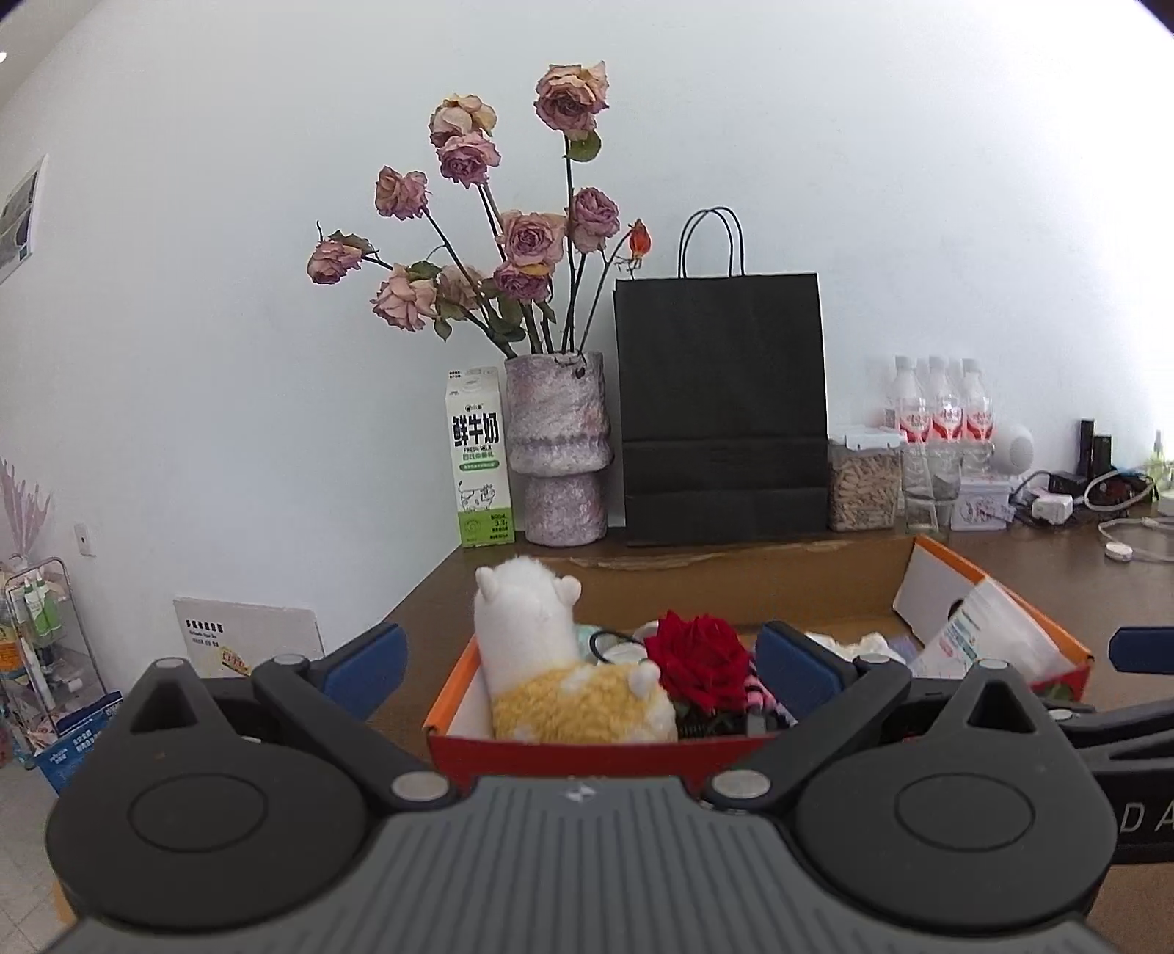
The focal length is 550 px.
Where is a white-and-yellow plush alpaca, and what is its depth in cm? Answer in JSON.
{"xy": [544, 646], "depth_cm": 25.9}
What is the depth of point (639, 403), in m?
0.651
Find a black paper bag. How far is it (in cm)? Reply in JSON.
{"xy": [723, 412], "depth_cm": 63.9}
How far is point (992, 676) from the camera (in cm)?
7.4
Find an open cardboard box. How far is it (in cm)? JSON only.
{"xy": [588, 753], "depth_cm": 19.7}
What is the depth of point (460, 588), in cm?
58.0
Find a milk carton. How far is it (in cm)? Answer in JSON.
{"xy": [481, 456], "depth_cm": 70.2}
